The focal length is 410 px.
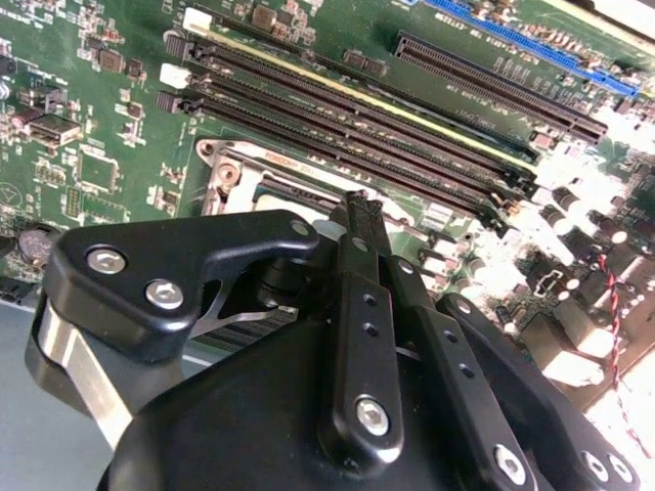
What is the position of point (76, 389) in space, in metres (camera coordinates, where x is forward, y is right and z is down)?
(0.075, -0.047, 0.027)

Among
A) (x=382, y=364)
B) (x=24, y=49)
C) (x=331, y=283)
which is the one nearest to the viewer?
(x=382, y=364)

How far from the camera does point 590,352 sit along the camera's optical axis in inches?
7.45

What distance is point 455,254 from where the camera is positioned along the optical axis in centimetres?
19.7

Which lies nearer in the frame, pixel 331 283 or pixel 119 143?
pixel 331 283

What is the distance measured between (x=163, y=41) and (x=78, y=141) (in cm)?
6.1

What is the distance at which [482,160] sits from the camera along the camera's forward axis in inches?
6.70

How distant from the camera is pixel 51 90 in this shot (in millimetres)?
161

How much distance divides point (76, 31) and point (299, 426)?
170 mm

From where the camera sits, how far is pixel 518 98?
0.15 m

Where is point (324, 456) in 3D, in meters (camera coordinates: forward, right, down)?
(0.062, 0.000, 0.033)

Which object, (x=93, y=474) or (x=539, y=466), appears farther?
(x=93, y=474)

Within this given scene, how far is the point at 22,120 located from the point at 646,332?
280mm

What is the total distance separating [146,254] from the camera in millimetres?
79

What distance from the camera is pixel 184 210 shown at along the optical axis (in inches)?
7.55

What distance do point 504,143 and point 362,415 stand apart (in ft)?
0.46

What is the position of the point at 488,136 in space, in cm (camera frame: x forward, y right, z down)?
(15.7, 6.3, -4.2)

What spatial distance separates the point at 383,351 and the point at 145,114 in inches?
5.78

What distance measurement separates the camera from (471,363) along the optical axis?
86mm

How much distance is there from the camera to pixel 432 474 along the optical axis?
6.7 centimetres

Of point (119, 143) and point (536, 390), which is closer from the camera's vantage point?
point (536, 390)

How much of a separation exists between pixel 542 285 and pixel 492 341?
102mm

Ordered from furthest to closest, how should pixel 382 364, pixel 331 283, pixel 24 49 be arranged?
pixel 24 49 > pixel 331 283 > pixel 382 364
